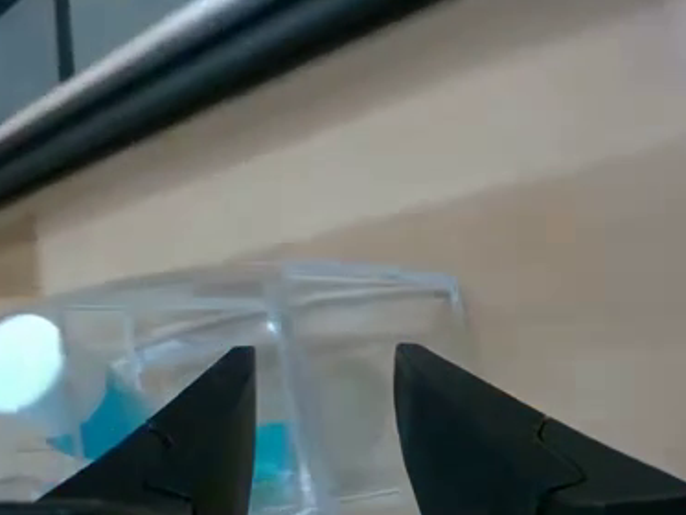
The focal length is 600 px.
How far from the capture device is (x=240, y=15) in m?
0.18

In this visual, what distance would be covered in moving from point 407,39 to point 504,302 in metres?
0.08

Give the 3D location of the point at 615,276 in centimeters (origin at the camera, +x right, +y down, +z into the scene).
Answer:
(6.1, 0.4, 14.2)

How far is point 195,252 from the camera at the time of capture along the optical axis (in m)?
0.21

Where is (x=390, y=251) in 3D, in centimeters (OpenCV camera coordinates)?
(1.3, -0.2, 17.0)

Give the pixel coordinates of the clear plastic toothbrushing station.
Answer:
(300,381)

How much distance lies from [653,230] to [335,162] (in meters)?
0.09

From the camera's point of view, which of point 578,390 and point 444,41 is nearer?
point 578,390

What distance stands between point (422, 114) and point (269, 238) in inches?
2.39

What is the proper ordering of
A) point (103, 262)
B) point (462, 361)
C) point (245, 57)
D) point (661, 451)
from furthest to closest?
point (103, 262), point (245, 57), point (462, 361), point (661, 451)

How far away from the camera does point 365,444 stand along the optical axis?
0.17 m

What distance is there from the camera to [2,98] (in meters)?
1.81

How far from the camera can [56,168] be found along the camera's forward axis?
24.3cm

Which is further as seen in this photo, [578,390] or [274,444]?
[274,444]

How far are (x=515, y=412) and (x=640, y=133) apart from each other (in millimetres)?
87

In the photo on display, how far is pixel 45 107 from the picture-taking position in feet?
0.77

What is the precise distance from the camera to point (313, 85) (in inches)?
7.32

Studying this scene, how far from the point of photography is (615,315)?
14.1cm
